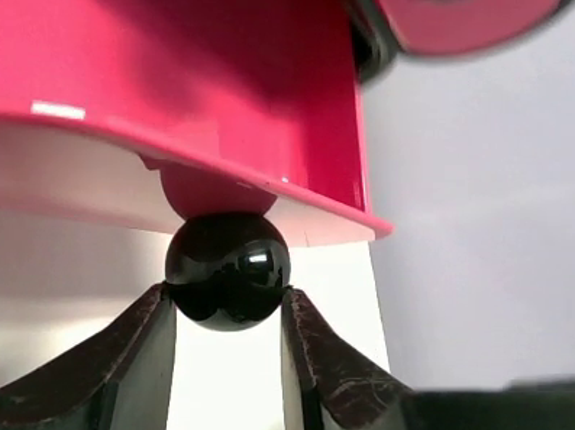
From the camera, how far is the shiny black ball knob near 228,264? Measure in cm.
The z-distance from the camera to the shiny black ball knob near 228,264 is 12.7 centimeters.
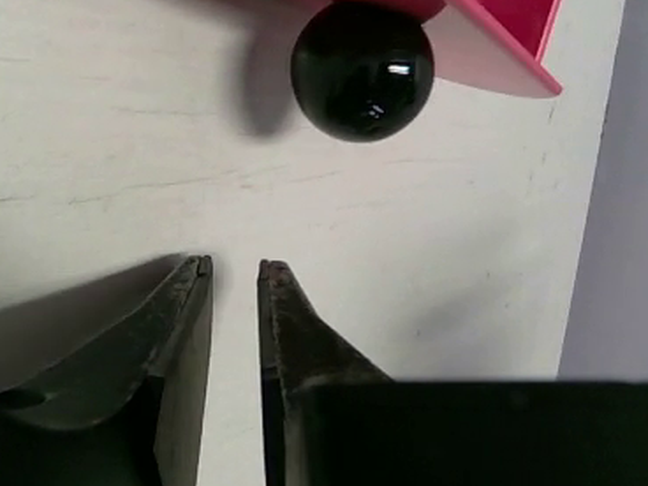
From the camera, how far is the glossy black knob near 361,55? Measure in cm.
The z-distance from the camera to the glossy black knob near 361,55 is 13.4 centimeters.
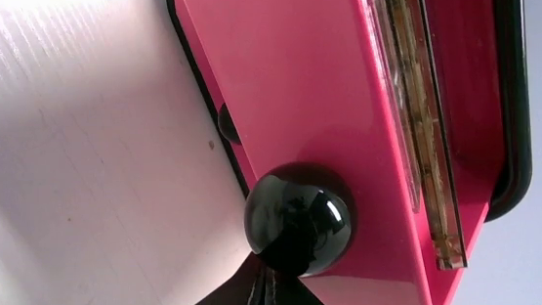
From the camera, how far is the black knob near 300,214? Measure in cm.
The z-distance from the camera to the black knob near 300,214 is 9.4 centimeters.
